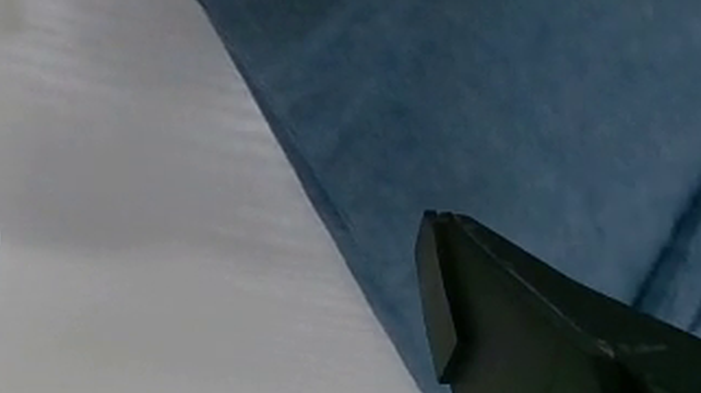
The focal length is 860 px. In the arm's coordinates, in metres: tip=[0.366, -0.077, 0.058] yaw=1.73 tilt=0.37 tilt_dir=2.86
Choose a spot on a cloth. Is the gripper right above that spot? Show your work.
Cloth: at (599, 12)
Going straight down, the gripper lands at: (175, 107)
Offset right in the image ≈ 0.091 m
Offset up in the image ≈ 0.018 m
Image right, in the arm's axes = (cos(yaw), sin(yaw)) = (cos(1.73), sin(1.73)) = (-0.159, 0.987)
Image up, in the arm's axes = (-sin(yaw), cos(yaw)) = (-0.987, -0.159)
Move = offset right × image right + offset up × image up = 0.091 × (-0.159, 0.987) + 0.018 × (-0.987, -0.159) = (-0.032, 0.087) m
Target = tip + move = (0.366, -0.077) + (-0.032, 0.087) = (0.334, 0.010) m
Length of the move = √((-0.032)² + 0.087²) = 0.093 m
Lined up (within 0.02 m)? 0.093 ≥ 0.02, so no
